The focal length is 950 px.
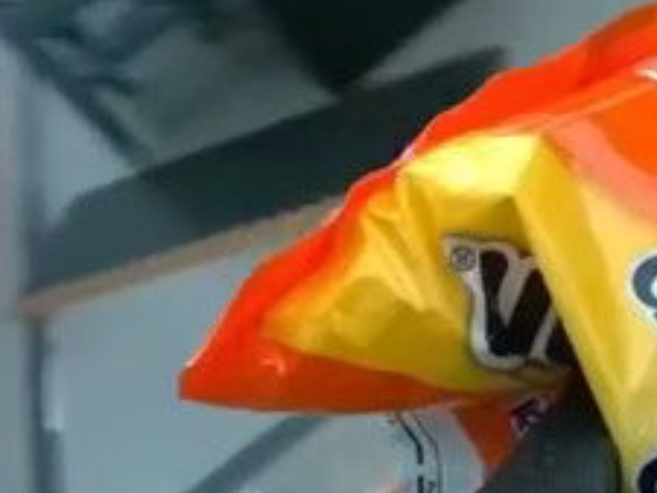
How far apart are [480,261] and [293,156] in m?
2.53

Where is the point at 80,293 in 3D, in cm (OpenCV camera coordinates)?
(-63.8, 12.5, 271.9)

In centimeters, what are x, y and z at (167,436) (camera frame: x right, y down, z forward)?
(-31.9, 39.3, 207.2)

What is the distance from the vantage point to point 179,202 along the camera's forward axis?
109.63 inches

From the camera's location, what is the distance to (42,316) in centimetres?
275.4

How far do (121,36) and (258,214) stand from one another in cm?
106.5

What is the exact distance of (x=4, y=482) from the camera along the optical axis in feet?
7.57

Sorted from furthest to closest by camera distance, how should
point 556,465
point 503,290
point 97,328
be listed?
point 97,328
point 503,290
point 556,465

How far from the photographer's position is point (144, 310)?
8.129ft

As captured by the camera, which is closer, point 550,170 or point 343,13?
point 550,170

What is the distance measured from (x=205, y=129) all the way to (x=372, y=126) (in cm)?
71.8

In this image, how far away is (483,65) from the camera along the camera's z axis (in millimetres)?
2445

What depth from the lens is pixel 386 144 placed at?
2.40 m

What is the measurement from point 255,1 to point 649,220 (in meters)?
2.56

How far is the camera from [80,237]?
116.79 inches

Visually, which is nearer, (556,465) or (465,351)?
(556,465)

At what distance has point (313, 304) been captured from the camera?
0.356 ft

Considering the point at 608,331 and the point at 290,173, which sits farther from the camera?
the point at 290,173

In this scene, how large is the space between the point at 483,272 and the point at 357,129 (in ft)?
8.05

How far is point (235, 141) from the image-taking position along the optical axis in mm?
2859

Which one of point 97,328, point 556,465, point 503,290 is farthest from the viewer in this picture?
point 97,328

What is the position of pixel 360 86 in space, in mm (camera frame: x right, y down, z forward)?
(98, -447, 2688)

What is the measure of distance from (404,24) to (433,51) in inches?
4.86
